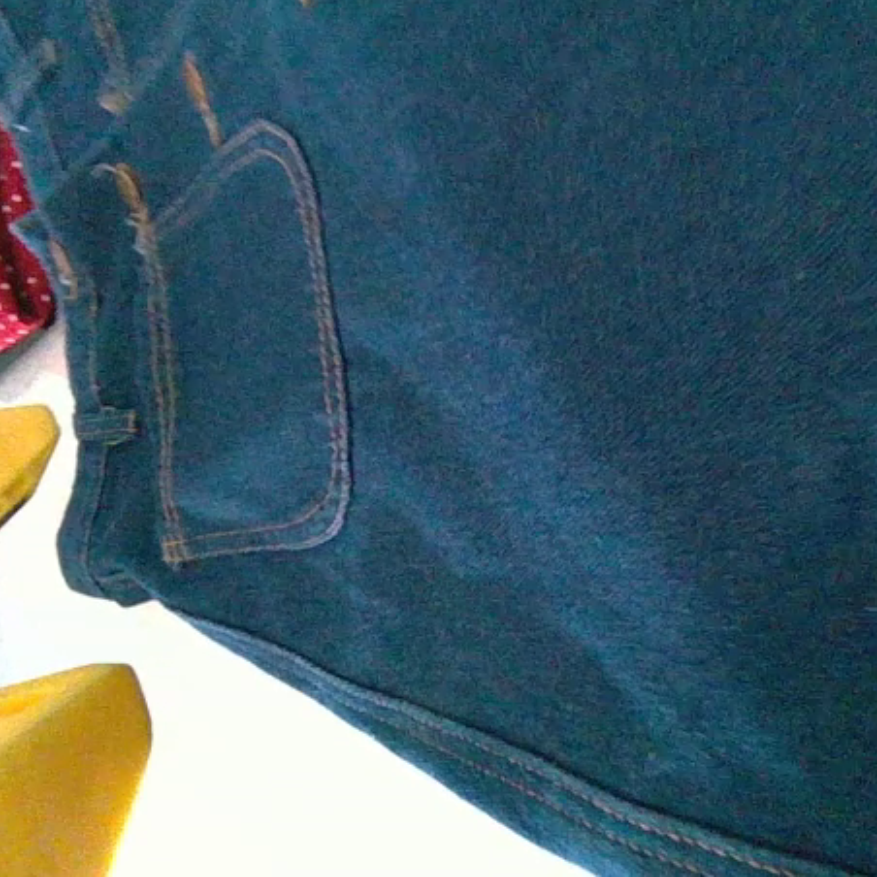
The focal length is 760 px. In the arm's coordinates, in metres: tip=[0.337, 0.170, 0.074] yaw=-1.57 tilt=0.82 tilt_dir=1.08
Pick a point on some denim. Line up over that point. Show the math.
Denim: at (604, 352)
Spot straight below the gripper: (746, 586)
Gap right in the picture ~ -0.029 m
Gap up in the picture ~ 0.040 m
Picture right, in the arm's axes = (cos(yaw), sin(yaw)) = (cos(-1.57), sin(-1.57)) = (0.001, -1.000)
Picture up, in the arm's axes = (-sin(yaw), cos(yaw)) = (1.000, 0.001)
Move = gap right * picture right + gap up * picture up = -0.029 * (0.001, -1.000) + 0.040 * (1.000, 0.001) = (0.040, 0.029) m
New position = tip + move = (0.337, 0.170) + (0.040, 0.029) = (0.377, 0.199) m
Distance to move = sqrt(0.040**2 + 0.029**2) = 0.049 m
Already lined up (within 0.02 m)? 0.049 >= 0.02, so no
